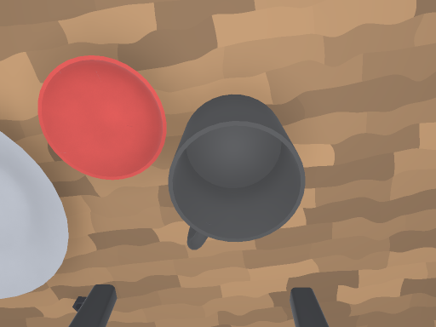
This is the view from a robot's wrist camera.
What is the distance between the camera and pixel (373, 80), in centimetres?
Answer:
About 25.0 centimetres.
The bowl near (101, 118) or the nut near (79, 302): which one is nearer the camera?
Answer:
The bowl.
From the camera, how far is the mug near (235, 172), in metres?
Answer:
About 0.283 metres.
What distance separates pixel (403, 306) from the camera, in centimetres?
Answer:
About 35.4 centimetres.
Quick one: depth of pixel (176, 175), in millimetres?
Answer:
About 216 millimetres.
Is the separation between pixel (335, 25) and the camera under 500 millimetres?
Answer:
Yes.
